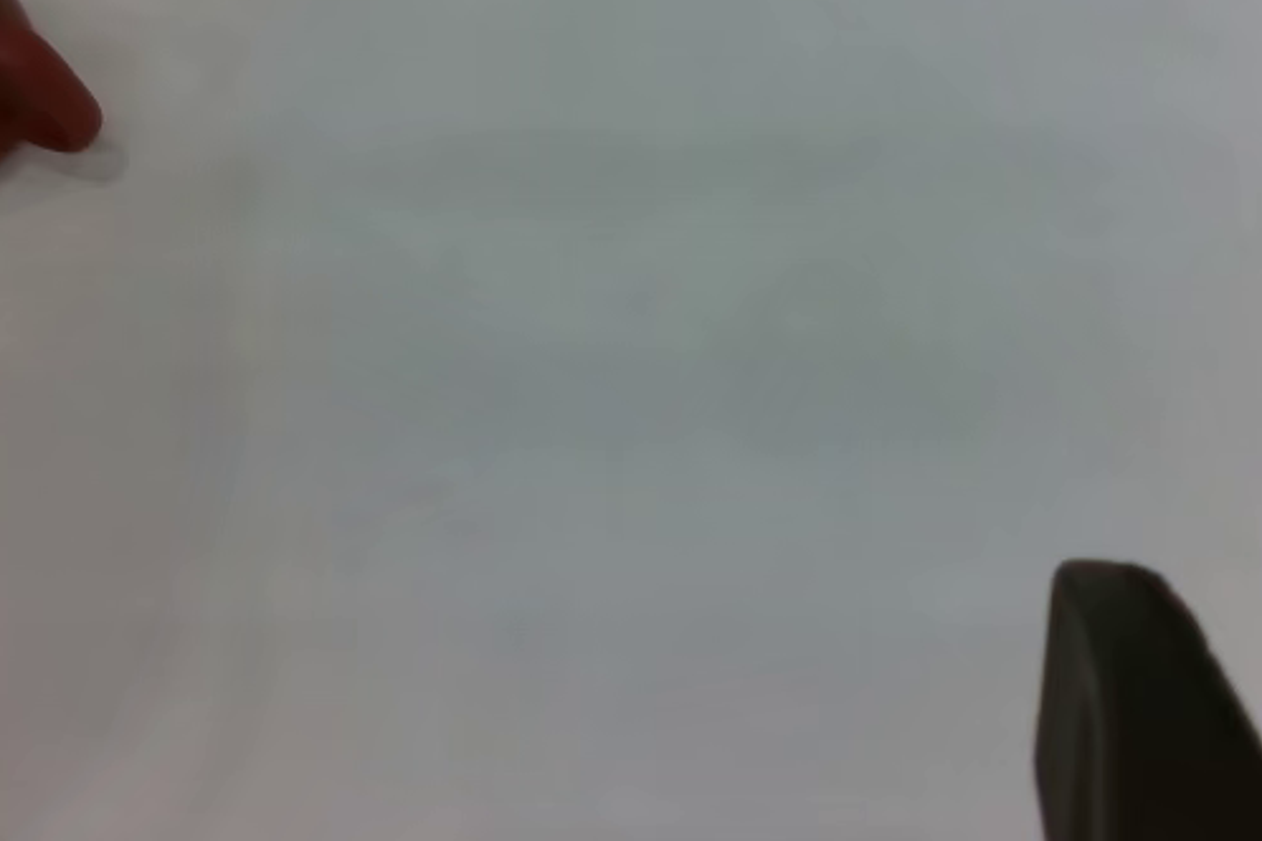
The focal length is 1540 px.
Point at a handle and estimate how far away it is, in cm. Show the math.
Position in the image: (6, 56)
Endpoints: (6, 107), (61, 58)
Size in the image = sqrt((61 - 6)^2 + (107 - 58)^2) = 74 px
Real size: about 2.4 cm
Distance from the camera = focal length * real size / size in the image = 1540 * 2.4 / 74 = 49.9 cm
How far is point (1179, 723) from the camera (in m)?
0.098
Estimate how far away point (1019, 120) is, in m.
0.569
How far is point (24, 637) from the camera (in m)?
0.474
